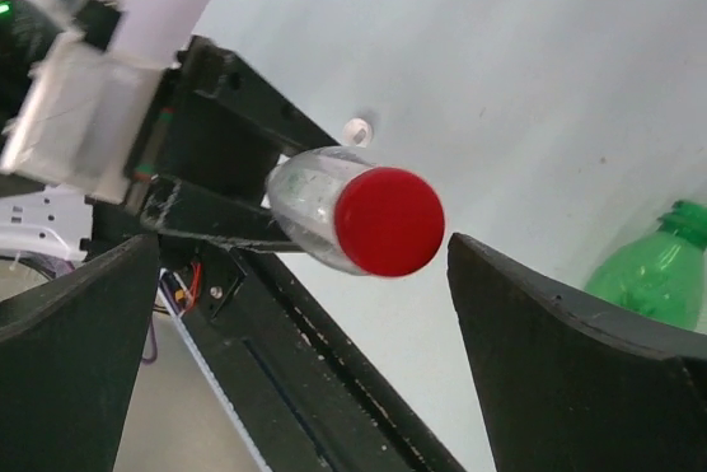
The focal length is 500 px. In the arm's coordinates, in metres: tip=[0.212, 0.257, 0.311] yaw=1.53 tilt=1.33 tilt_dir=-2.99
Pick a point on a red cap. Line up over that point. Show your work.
Red cap: at (389, 213)
Spot straight below the gripper: (546, 326)
Gap right in the picture: about 0.024 m (as if seen from straight overhead; perspective puts the point's pixel left of the landing spot)
Gap up in the picture: about 0.007 m
Picture right, in the arm's axes = (cos(yaw), sin(yaw)) = (cos(1.53), sin(1.53)) = (0.041, 0.999)
Picture up, in the arm's axes = (-sin(yaw), cos(yaw)) = (-0.999, 0.041)
Move = gap right * picture right + gap up * picture up = 0.024 * (0.041, 0.999) + 0.007 * (-0.999, 0.041) = (-0.006, 0.024) m
Target = tip + move = (0.212, 0.257) + (-0.006, 0.024) = (0.206, 0.281) m
Distance to move = sqrt((-0.006)^2 + 0.024^2) = 0.025 m
Lined up before the move (within 0.02 m)? 0.025 >= 0.02, so no
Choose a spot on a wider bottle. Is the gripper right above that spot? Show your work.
Wider bottle: at (651, 276)
Spot straight below the gripper: (546, 326)
Gap right in the picture: about 0.074 m
Gap up in the picture: about 0.019 m
Picture right, in the arm's axes = (cos(yaw), sin(yaw)) = (cos(1.53), sin(1.53)) = (0.041, 0.999)
Picture up, in the arm's axes = (-sin(yaw), cos(yaw)) = (-0.999, 0.041)
Move = gap right * picture right + gap up * picture up = 0.074 * (0.041, 0.999) + 0.019 * (-0.999, 0.041) = (-0.016, 0.075) m
Target = tip + move = (0.212, 0.257) + (-0.016, 0.075) = (0.196, 0.332) m
Distance to move = sqrt((-0.016)^2 + 0.075^2) = 0.077 m
Lined up (within 0.02 m)? 0.077 >= 0.02, so no
